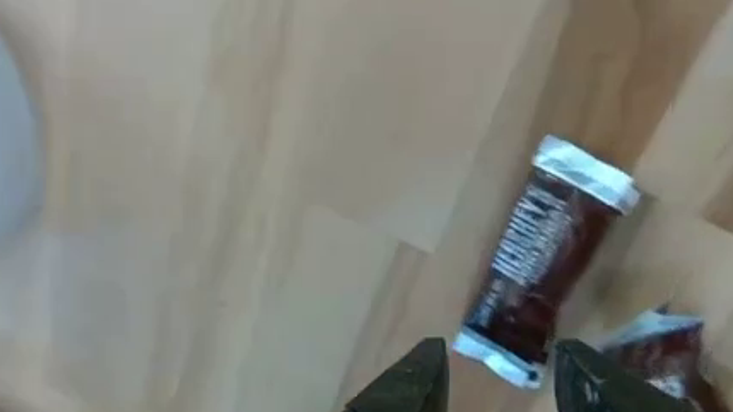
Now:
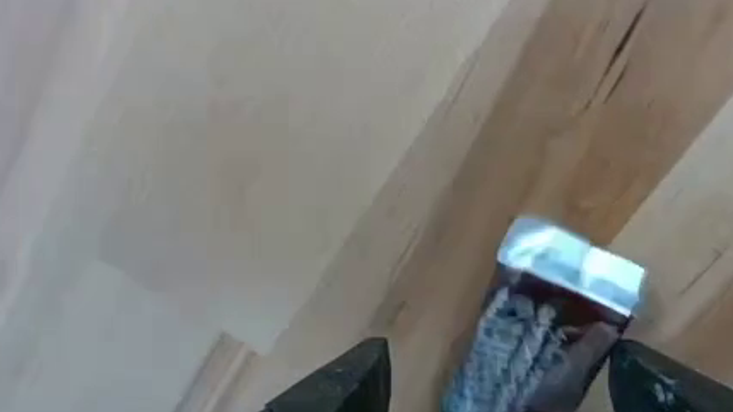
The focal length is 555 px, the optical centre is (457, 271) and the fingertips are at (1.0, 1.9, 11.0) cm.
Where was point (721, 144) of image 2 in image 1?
[732, 38]
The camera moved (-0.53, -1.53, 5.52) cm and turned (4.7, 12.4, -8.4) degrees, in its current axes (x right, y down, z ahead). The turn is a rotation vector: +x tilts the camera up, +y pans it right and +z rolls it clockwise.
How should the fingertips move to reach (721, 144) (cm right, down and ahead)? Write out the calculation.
Match in image 1: (732, 38)
Lens distortion: small
Corrected for the turn = (732, 38) rotated by (-4.7, -12.4, 8.4) degrees = (614, 136)
Disparity in x = 614 − 721 = -107 px
Pixels from centre = 614 − 457 = 157 px
Depth = (focal length × move right − pixels from centre × move ahead) ÷ disparity = (555 × (-0.53) − 157 × 5.52) ÷ (-107) = (-294.15 − 866.64) ÷ (-107) = -1160.79 ÷ (-107) = 10.8 cm
Right of the camera = (x − centre x) × depth ÷ focal length = (721 − 457) × 10.8 ÷ 555 = 5.1 cm
Down from the camera = (y − centre y) × depth ÷ focal length = (144 − 271) × 10.8 ÷ 555 = -2.5 cm
From the fingertips = (right, down, depth) − fingertips = (5.1, -2.5, 10.8) − (1.0, 1.9, 11.0) = (4.1, -4.4, -0.2) cm
Would closing now pinch that exact spot? no
